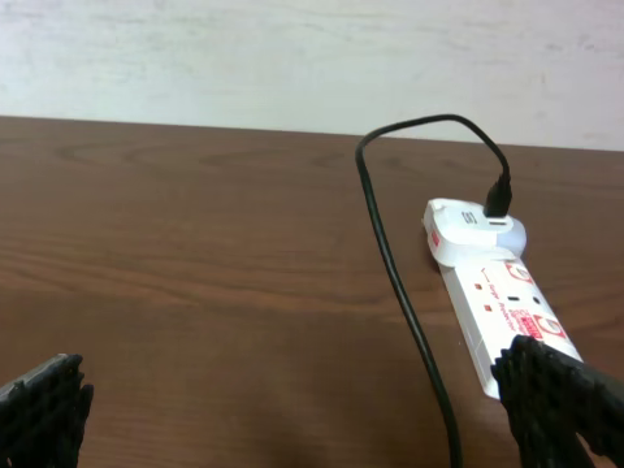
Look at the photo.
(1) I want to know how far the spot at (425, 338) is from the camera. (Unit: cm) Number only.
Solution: 31.5
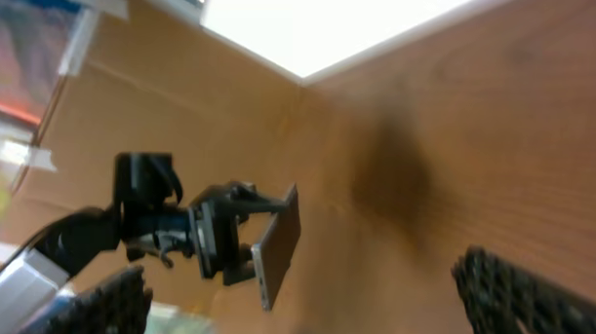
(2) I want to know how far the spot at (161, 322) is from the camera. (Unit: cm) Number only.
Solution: 95.7
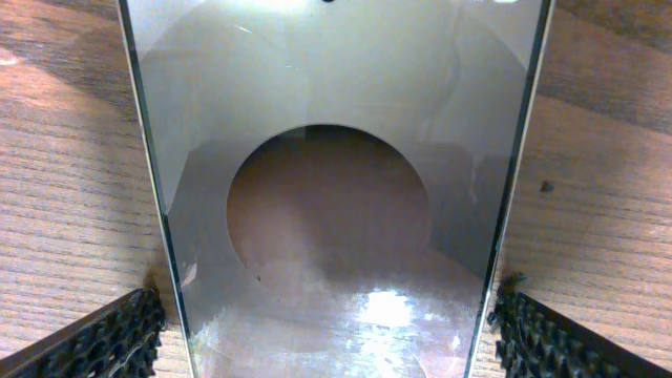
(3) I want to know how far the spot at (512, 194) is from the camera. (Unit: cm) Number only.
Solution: 8.2
